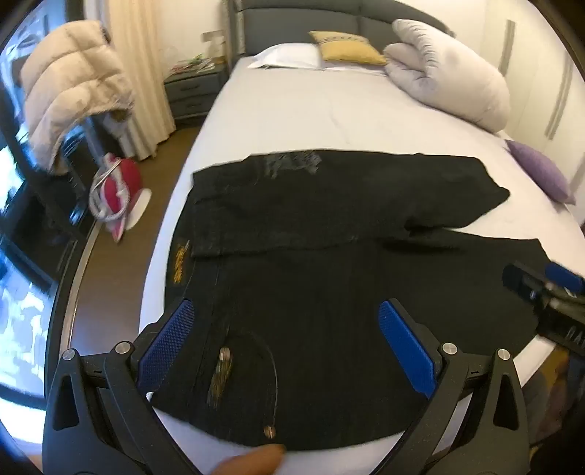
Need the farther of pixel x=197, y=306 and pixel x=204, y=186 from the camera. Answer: I think pixel x=204, y=186.
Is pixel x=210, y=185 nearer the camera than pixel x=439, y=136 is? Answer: Yes.
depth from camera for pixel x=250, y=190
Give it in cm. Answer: Around 32.4 cm.
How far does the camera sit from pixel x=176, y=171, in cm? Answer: Pixel x=176, y=171 sits about 126.7 cm away.
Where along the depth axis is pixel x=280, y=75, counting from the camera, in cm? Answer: Approximately 85.0 cm.
